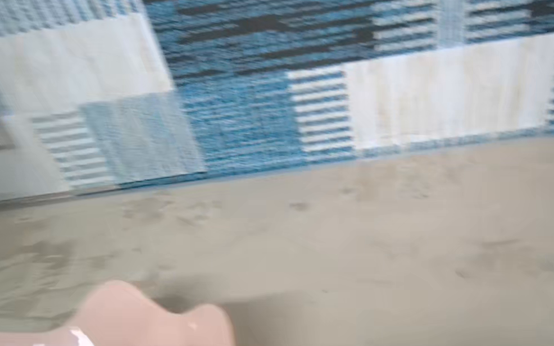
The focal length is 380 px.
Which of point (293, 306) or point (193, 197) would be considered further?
point (193, 197)

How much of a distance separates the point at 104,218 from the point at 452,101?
0.456 m

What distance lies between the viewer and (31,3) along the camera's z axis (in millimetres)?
489

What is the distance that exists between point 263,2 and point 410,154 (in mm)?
240

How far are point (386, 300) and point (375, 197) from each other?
134 mm

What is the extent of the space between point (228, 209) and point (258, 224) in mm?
52

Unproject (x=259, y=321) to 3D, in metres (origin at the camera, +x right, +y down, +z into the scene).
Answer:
(-0.013, 0.120, 0.325)

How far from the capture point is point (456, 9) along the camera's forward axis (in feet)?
1.337

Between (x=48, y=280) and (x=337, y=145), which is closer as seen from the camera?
(x=48, y=280)

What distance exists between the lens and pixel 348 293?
1.052ft

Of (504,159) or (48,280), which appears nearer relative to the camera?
(504,159)

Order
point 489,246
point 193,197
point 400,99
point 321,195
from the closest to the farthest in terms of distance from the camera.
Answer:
point 489,246
point 321,195
point 400,99
point 193,197

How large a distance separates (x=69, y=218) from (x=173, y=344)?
31.9 centimetres

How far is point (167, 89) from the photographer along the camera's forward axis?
0.515 metres

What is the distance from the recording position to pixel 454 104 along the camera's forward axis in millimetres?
459

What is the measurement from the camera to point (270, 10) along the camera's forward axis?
447 millimetres

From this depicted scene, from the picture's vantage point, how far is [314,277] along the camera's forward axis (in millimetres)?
346

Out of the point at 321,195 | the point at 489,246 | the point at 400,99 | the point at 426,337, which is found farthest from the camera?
the point at 400,99

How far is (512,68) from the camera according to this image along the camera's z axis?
424 mm

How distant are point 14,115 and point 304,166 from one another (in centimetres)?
37.2

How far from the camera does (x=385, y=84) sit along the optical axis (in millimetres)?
464

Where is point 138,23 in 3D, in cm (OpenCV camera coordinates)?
(-14.8, -15.4, 48.0)

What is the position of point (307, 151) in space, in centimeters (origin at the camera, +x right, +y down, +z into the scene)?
(4.6, -2.6, 52.7)
